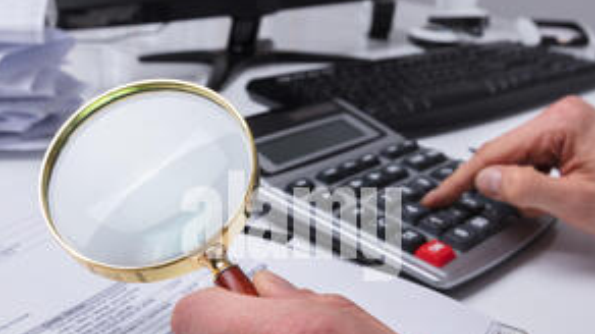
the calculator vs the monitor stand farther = monitor stand
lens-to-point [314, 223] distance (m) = 0.548
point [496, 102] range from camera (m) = 0.774
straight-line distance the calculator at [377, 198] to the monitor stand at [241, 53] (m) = 0.382
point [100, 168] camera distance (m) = 0.459
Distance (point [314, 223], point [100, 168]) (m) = 0.144
